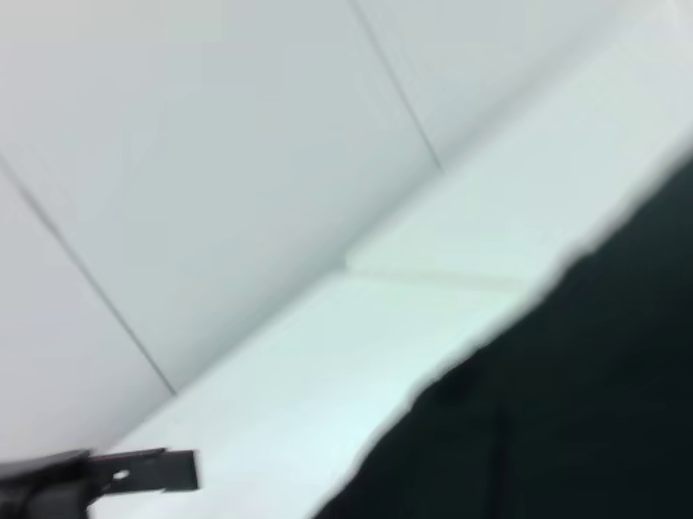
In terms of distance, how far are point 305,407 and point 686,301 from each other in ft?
0.922

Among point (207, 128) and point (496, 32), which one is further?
point (496, 32)

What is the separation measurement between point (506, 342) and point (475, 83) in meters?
0.554

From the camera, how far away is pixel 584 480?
0.409 metres

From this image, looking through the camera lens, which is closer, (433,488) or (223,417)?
(433,488)

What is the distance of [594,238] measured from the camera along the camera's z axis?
0.598 meters

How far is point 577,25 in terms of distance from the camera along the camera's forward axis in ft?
3.340

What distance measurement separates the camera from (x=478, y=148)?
88.4 centimetres

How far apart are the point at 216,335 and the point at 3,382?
0.209m

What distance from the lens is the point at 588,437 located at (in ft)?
1.420

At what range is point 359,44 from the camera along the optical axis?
0.945 meters

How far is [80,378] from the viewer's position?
0.828 meters

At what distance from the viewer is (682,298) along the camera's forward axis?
486 mm

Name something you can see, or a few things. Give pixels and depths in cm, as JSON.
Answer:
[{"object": "shirt", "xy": [625, 414], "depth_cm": 43.3}]

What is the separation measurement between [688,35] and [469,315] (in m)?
0.388

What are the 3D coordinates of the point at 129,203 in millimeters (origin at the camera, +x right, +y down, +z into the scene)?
(-212, -54, 835)

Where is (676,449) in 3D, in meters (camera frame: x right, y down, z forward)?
(0.154, 0.089, 0.394)
